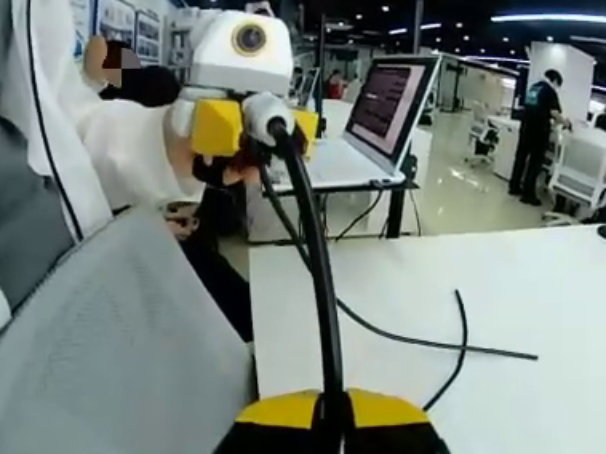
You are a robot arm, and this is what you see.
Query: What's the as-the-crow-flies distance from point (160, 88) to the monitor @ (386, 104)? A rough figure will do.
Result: Looks like 56 cm.
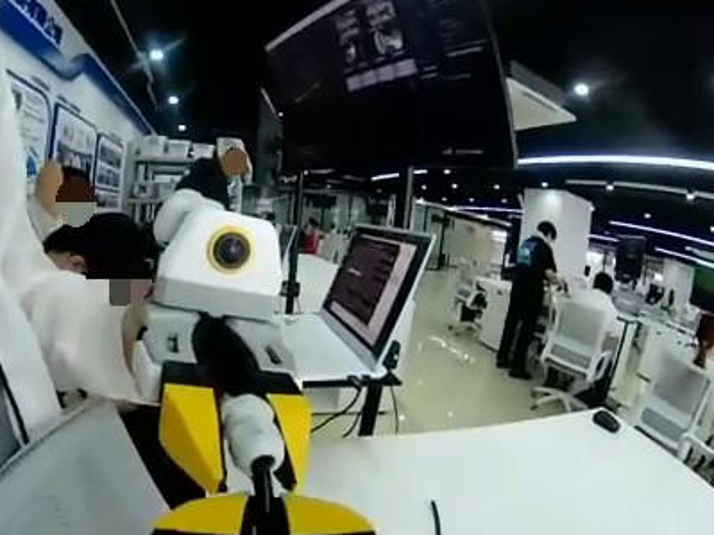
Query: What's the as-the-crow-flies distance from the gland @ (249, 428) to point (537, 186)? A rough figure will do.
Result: Looks like 662 cm.
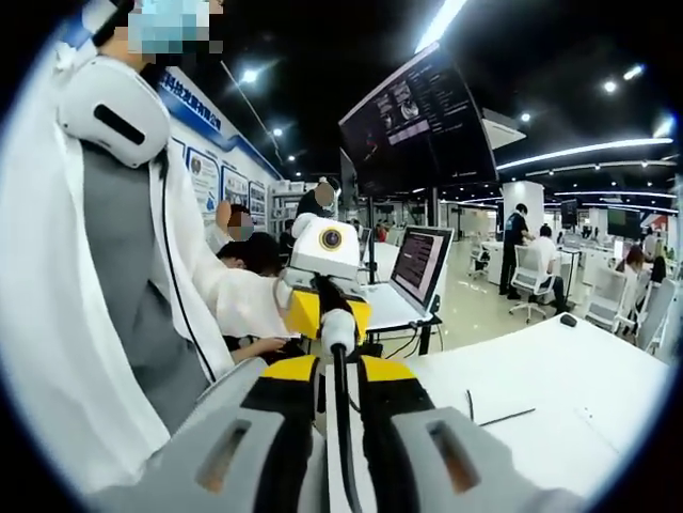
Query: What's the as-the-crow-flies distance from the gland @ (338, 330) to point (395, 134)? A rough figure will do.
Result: Looks like 65 cm.
